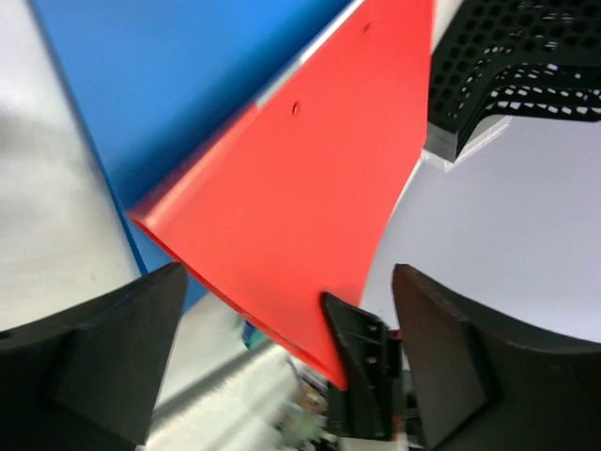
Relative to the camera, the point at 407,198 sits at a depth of 1041 millimeters.
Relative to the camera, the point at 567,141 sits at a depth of 890 millimeters.
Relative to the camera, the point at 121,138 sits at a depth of 171 millimeters.
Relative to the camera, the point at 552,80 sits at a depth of 546 millimeters.
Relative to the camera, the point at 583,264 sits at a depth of 886 millimeters.
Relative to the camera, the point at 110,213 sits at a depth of 193 millimeters.
